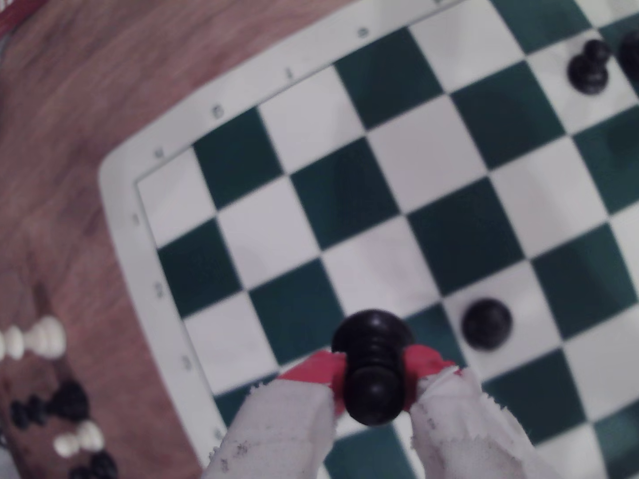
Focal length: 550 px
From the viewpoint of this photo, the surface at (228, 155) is 23.7 centimeters away.
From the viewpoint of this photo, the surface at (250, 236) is 23.2 centimeters away.
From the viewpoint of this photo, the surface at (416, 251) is 21.0 centimeters away.
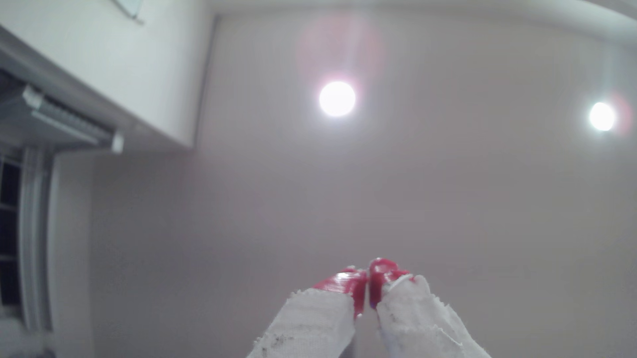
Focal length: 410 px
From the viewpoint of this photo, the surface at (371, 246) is 85.9 centimeters away.
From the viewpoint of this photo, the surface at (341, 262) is 86.1 centimeters away.
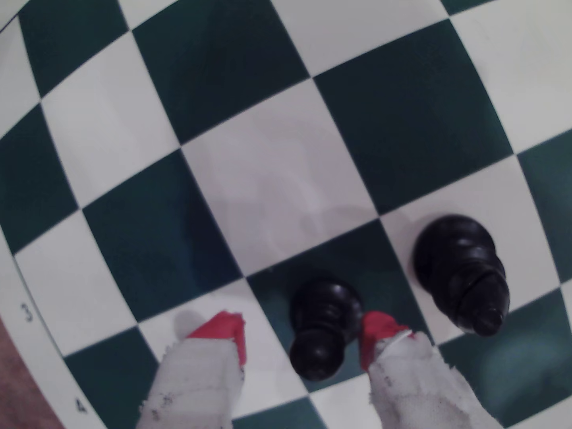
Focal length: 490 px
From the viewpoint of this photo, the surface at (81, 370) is 13.9 centimeters away.
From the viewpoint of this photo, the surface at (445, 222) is 10.8 centimeters away.
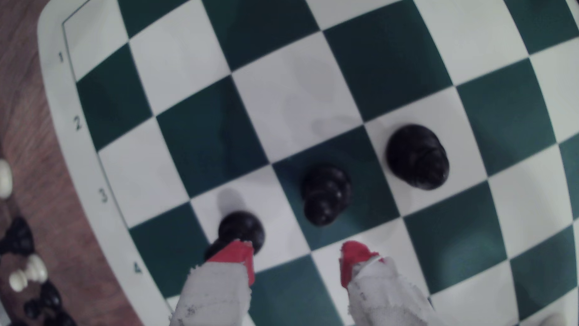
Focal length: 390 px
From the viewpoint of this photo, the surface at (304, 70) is 13.6 centimeters away.
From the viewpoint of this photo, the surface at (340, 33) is 13.2 centimeters away.
